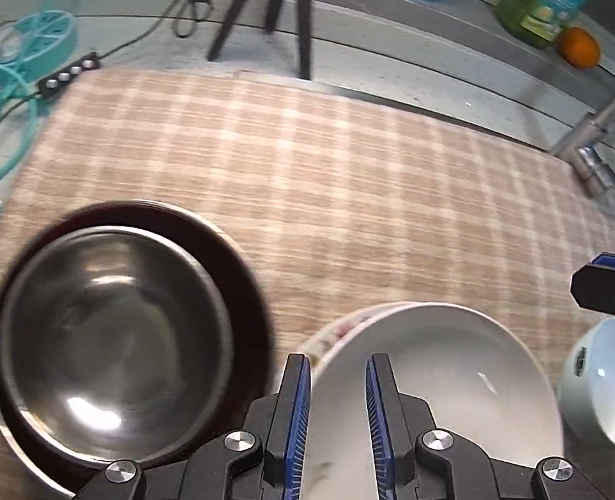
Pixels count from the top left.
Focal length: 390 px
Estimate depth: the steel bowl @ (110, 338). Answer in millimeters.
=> 180
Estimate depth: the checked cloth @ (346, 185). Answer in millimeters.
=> 306
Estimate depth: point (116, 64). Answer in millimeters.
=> 361
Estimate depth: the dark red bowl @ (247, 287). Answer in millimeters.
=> 179
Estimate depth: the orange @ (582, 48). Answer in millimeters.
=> 429
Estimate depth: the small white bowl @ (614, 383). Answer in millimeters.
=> 245
